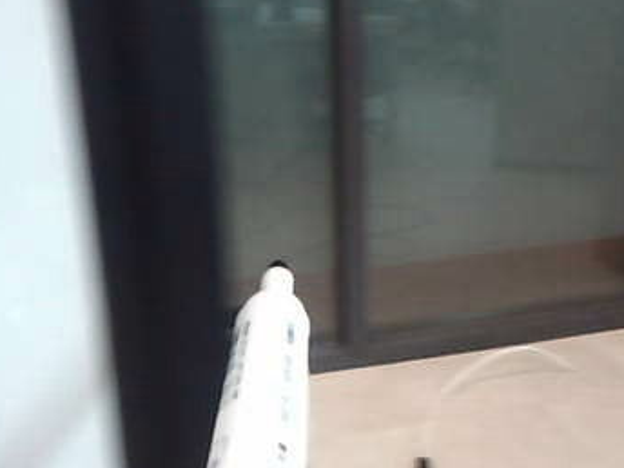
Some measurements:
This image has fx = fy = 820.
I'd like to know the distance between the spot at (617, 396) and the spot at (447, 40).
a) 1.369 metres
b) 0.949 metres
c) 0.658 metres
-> b)
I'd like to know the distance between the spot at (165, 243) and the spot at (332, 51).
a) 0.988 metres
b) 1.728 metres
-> b)
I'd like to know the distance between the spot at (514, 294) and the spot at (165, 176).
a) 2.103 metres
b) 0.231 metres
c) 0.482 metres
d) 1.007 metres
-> a)
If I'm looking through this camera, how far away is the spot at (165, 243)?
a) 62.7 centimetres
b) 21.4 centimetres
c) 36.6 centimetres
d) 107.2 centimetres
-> b)
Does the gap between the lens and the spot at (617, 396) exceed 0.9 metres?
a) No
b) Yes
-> b)
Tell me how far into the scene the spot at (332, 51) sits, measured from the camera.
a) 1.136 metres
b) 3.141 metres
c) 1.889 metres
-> c)
